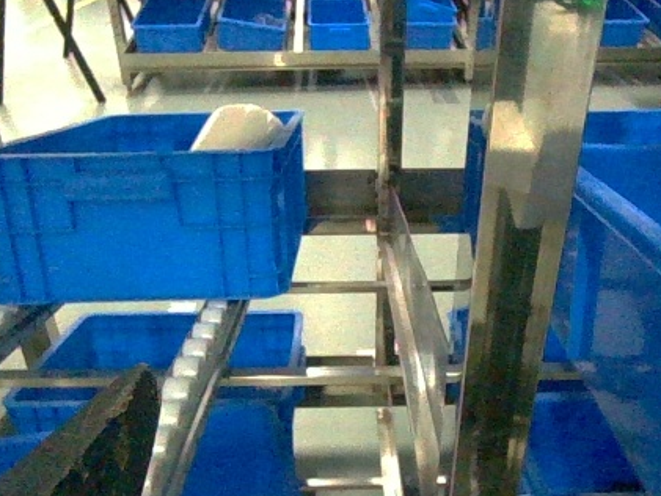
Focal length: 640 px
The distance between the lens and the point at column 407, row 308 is 74 cm.
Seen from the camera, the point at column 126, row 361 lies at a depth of 127 cm.
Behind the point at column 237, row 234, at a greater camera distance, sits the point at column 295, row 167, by 22 cm.
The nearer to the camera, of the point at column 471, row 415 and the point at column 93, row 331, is the point at column 471, row 415.
